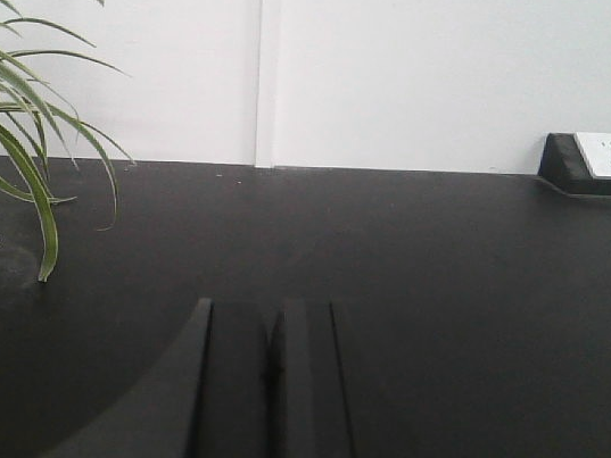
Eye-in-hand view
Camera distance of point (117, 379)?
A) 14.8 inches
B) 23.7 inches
A

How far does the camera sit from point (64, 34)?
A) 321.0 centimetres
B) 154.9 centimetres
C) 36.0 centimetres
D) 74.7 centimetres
D

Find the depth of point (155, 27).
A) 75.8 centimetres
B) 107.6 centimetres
A

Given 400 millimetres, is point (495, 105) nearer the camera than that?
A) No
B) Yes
A

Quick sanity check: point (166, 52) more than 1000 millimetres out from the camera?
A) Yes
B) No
B

